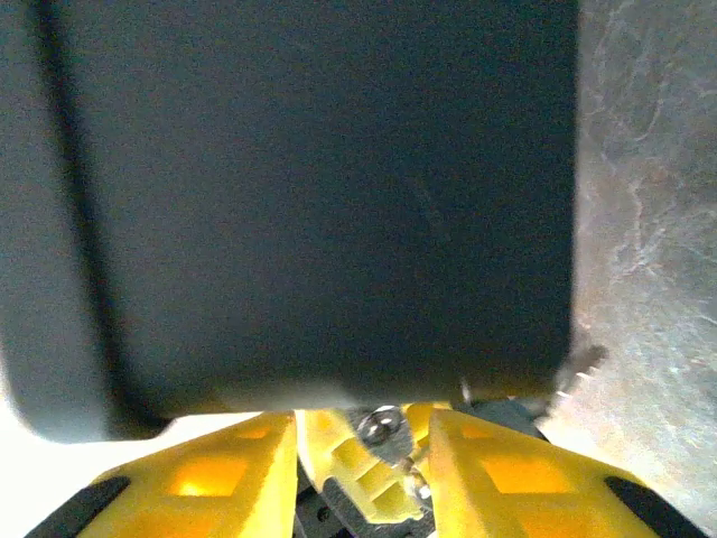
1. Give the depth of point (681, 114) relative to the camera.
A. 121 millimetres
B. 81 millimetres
B. 81 millimetres
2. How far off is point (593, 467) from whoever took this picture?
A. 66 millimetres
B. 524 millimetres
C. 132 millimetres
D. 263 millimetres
A. 66 millimetres
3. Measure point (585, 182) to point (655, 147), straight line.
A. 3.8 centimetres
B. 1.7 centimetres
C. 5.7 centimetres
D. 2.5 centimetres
A. 3.8 centimetres
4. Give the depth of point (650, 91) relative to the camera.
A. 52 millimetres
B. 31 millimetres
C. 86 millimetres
C. 86 millimetres
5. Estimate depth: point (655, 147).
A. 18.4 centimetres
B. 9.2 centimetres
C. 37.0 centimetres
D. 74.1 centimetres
B. 9.2 centimetres
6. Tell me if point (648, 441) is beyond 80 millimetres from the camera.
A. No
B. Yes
B. Yes
